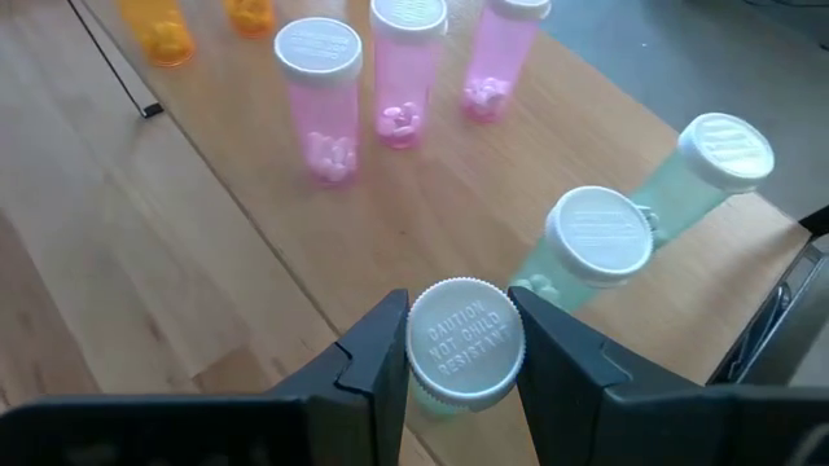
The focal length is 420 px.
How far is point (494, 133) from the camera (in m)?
0.203
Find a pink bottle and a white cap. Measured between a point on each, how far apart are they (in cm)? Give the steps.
Pink bottle: pixel (317, 45), depth ≈ 12.8 cm
White cap: pixel (464, 329), depth ≈ 8.7 cm
Offset in the image plane ≈ 8.8 cm
Depth offset = 12.8 - 8.7 = 4.1 cm
Total distance = sqrt(offset in the image plane^2 + depth offset^2) = sqrt(8.8^2 + 4.1^2) = 9.7 cm
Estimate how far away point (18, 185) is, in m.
0.316
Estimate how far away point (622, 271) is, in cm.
10.0
